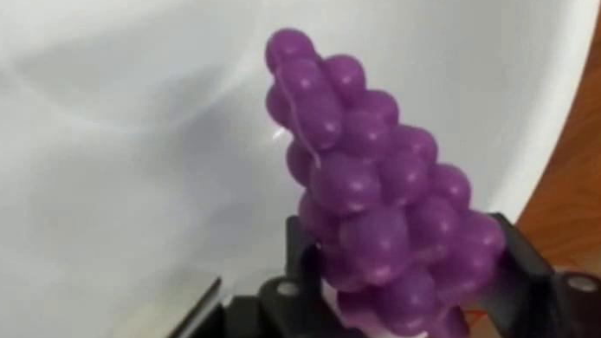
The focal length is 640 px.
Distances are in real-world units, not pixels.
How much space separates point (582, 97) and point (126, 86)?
181mm

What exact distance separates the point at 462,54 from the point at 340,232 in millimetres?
78

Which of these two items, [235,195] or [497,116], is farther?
[235,195]

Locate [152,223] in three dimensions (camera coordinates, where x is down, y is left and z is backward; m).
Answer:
(0.018, 0.048, -0.208)

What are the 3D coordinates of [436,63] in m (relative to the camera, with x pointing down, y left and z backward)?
(-0.031, -0.039, -0.186)

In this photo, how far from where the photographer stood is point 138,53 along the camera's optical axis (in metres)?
0.20

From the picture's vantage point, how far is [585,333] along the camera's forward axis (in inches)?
4.01

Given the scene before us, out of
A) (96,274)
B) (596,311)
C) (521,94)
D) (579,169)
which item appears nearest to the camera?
(596,311)

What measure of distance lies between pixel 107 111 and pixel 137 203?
0.102ft

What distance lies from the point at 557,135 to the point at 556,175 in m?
0.12

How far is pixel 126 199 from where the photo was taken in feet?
0.68

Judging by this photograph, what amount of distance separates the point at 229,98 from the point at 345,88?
0.08 metres

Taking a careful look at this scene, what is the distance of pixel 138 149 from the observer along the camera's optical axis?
0.21 m

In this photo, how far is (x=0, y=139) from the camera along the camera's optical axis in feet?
0.63

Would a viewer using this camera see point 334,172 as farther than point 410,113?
No

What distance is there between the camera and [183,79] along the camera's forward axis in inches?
8.06

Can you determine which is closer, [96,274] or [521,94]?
[521,94]

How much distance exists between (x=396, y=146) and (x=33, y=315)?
122mm

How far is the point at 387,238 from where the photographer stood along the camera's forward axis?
122 mm

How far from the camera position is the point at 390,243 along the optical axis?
122 mm

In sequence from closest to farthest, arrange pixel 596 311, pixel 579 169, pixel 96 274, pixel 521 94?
pixel 596 311 < pixel 521 94 < pixel 96 274 < pixel 579 169

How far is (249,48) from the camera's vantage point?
0.21 metres

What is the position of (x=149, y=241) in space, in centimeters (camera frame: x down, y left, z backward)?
(2.4, 4.9, -20.5)
